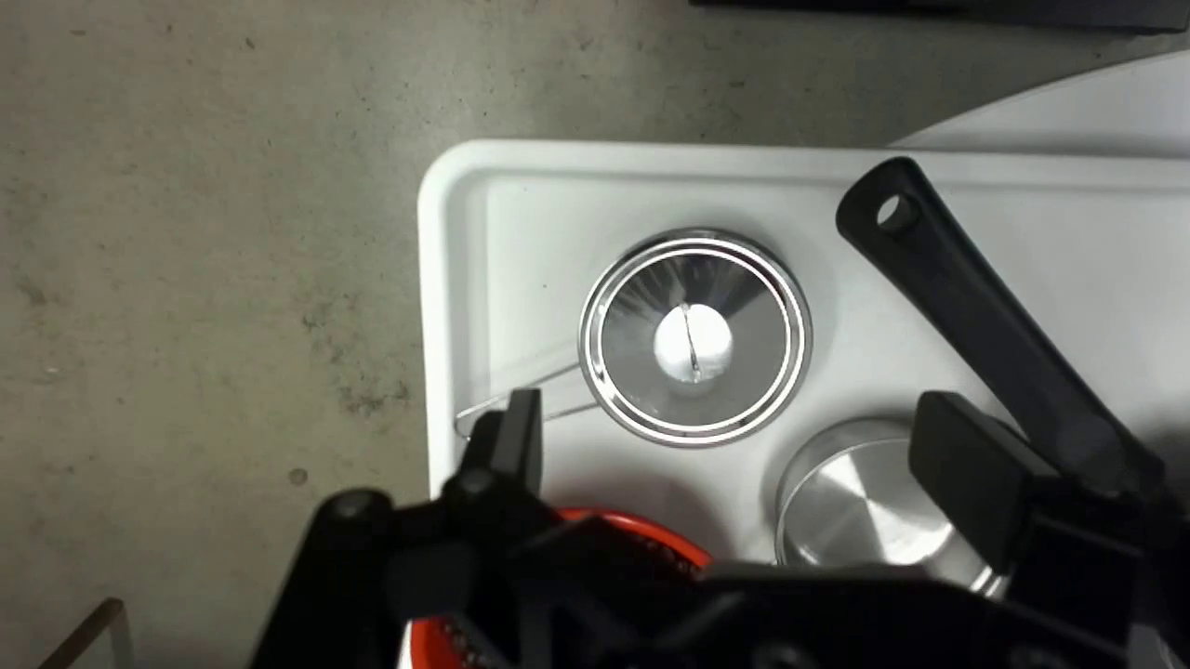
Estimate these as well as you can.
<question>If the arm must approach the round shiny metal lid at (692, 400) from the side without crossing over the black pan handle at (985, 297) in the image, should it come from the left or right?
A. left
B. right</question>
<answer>A</answer>
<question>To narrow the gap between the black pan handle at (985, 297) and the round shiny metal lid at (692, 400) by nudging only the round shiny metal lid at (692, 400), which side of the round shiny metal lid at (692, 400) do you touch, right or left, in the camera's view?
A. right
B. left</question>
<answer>B</answer>
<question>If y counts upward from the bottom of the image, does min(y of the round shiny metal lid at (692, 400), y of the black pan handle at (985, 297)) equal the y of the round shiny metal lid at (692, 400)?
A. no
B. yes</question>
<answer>B</answer>
